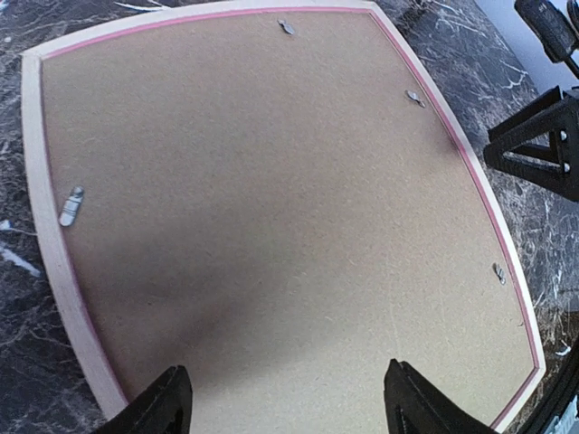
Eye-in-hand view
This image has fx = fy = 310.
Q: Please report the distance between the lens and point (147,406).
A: Close to 0.065m.
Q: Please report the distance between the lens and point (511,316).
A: Close to 0.219m.
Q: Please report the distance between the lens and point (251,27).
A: Close to 0.219m.
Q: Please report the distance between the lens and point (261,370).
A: Close to 0.155m.
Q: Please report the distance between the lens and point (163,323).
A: Close to 0.147m.
